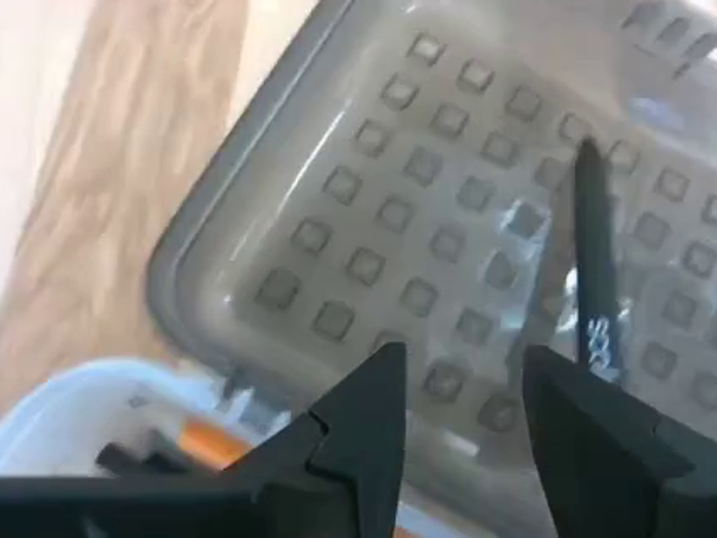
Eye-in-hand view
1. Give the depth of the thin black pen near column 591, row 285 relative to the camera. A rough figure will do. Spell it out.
fifteen centimetres
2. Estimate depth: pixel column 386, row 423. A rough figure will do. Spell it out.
eight centimetres
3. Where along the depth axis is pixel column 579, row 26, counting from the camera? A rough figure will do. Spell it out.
seventeen centimetres
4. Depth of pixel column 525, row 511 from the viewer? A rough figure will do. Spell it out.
thirteen centimetres
